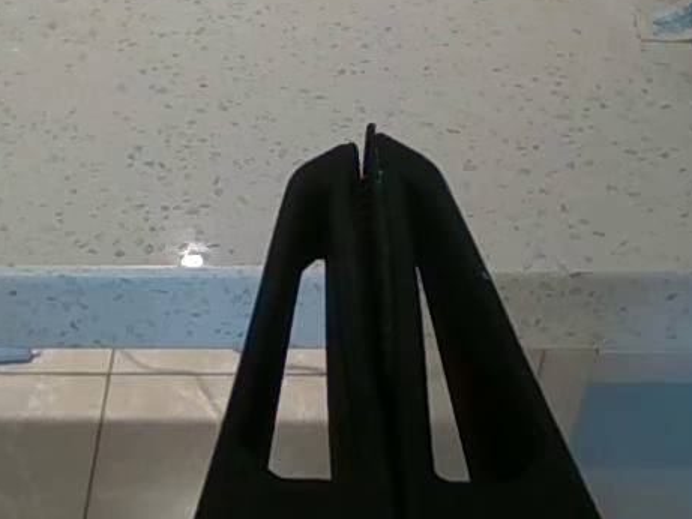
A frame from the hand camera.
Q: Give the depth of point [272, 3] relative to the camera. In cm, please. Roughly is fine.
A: 38 cm
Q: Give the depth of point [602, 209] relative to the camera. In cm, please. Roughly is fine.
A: 31 cm
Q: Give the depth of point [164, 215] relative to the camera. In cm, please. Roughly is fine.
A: 30 cm
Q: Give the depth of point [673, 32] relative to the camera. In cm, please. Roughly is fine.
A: 37 cm
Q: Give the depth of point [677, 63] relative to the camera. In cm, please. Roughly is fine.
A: 36 cm
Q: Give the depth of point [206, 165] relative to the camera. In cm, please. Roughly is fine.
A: 32 cm
